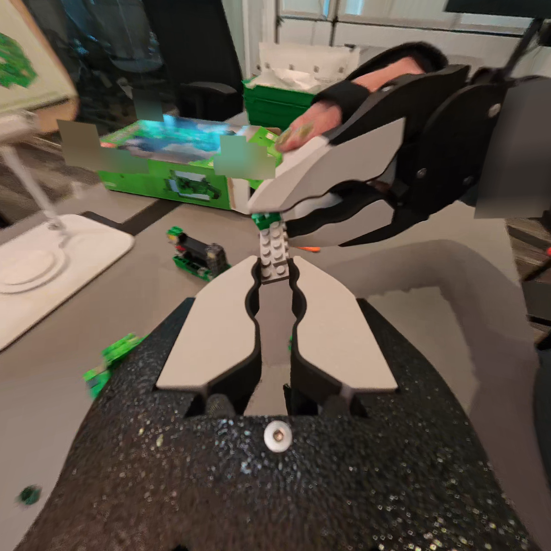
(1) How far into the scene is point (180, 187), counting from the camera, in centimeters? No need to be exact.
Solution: 42
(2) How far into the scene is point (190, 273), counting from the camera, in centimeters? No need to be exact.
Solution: 33
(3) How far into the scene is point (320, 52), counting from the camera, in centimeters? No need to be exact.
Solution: 51
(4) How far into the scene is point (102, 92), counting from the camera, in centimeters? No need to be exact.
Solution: 248
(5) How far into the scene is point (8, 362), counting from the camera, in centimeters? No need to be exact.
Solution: 25
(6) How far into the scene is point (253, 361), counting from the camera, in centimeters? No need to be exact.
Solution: 7
